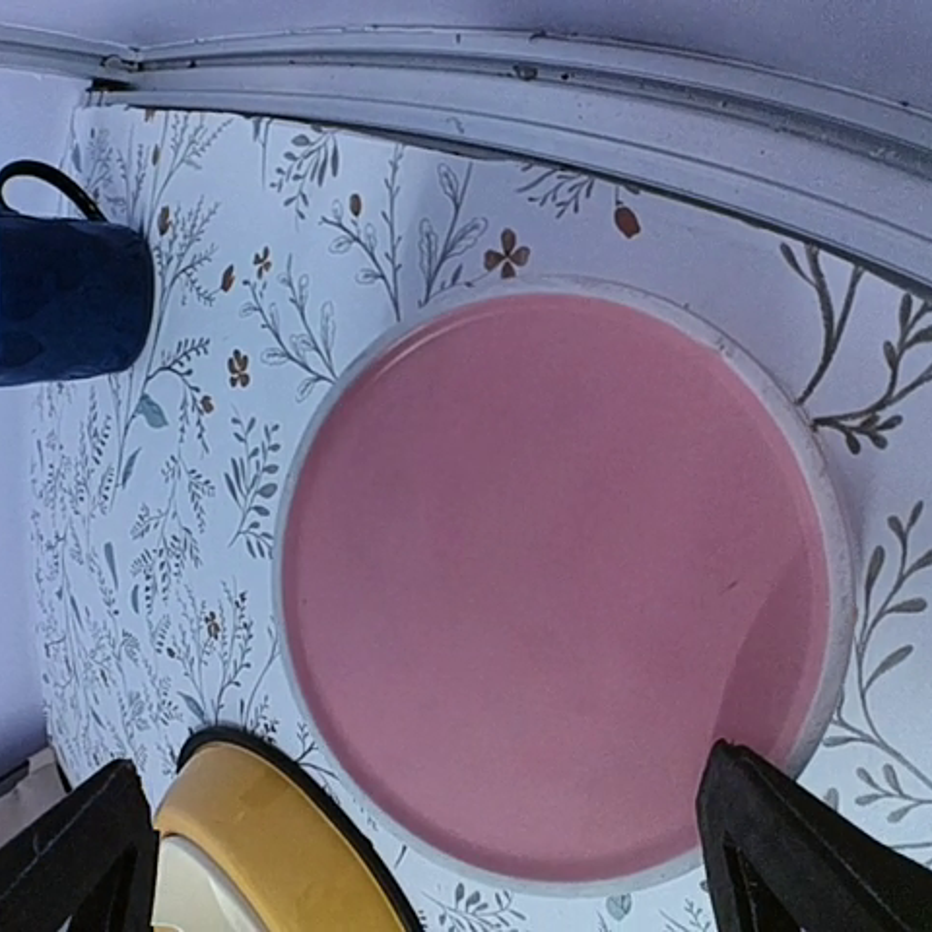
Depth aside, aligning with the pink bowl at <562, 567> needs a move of 2.4 centimeters to the right and 2.0 centimeters up.
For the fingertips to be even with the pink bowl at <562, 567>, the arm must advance 3.5 centimeters.
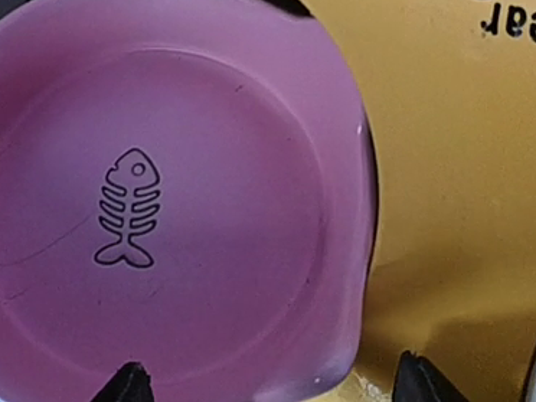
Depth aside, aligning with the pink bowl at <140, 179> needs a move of 3.8 centimeters to the left and 1.6 centimeters up.
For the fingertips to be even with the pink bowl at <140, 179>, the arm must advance 5.8 centimeters.
